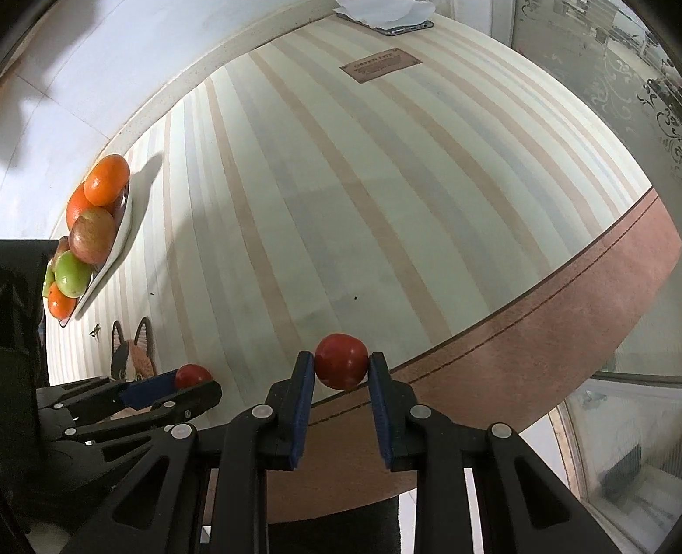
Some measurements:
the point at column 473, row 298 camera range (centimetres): 14.4
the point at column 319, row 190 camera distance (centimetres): 18.9
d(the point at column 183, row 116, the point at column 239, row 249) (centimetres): 28.1
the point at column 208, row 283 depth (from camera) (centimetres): 19.6
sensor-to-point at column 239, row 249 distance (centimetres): 19.5
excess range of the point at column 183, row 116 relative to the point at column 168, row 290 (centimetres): 8.6
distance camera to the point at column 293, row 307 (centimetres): 17.1
